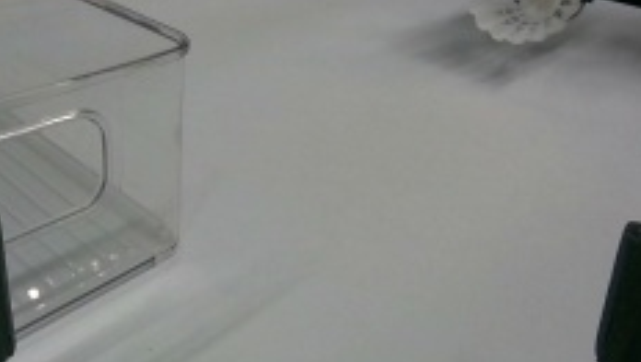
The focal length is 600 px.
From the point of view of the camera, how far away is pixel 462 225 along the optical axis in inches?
10.29

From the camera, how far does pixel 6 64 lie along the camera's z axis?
0.841ft

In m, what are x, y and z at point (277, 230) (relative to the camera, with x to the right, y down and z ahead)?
(-0.018, 0.020, 0.238)

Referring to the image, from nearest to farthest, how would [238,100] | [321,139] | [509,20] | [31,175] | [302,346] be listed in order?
[302,346] → [31,175] → [321,139] → [238,100] → [509,20]

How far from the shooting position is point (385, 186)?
0.28 m

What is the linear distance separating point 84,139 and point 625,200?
248mm

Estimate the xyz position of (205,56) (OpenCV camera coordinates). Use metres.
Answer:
(-0.073, -0.078, 0.377)

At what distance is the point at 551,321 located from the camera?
0.715 ft

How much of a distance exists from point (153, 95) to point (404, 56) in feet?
0.92

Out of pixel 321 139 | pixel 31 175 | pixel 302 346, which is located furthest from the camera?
pixel 321 139

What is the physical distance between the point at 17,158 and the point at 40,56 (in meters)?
0.04

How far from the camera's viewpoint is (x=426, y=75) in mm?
397

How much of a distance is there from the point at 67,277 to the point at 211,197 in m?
0.08

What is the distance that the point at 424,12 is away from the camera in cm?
51.0

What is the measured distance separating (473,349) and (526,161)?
14.4 cm

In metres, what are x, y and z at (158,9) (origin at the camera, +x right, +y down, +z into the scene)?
(-0.119, -0.125, 0.435)

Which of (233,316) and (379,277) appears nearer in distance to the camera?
(233,316)

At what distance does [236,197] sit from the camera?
25.3 centimetres

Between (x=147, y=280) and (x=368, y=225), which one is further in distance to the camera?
(x=368, y=225)

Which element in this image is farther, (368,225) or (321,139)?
(321,139)

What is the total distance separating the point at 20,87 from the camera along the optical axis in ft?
0.84

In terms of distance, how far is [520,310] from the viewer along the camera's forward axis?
22.1 cm

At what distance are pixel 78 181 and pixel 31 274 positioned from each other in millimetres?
80
